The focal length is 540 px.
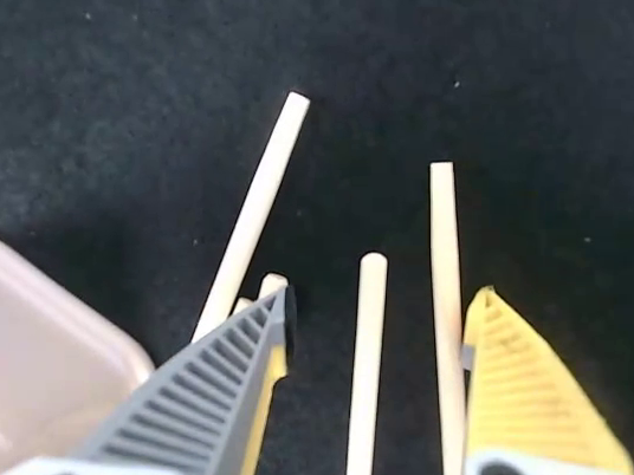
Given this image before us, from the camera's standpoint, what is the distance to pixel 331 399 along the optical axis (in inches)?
5.31

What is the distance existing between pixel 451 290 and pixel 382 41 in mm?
59

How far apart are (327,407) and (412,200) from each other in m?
0.056

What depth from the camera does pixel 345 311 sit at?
0.131 m

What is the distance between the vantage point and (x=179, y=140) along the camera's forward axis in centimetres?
12.9

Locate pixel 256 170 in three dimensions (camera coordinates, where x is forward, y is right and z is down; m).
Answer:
(0.128, -0.015, -0.016)

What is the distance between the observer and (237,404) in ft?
0.315

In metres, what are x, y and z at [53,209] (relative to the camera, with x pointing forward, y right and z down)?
(0.136, -0.066, -0.007)

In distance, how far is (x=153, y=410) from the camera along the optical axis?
92 millimetres

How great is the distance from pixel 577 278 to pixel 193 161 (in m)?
0.093

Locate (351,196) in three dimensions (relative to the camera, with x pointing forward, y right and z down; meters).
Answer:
(0.126, 0.008, -0.010)

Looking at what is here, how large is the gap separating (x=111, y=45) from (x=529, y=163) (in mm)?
101

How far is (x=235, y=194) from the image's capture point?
130 millimetres

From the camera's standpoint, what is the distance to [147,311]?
0.450 ft

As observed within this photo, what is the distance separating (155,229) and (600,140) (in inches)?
4.13

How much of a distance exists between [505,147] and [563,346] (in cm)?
4.8

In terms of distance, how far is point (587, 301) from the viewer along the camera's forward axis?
0.123m

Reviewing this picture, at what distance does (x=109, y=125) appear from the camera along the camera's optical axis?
0.131m
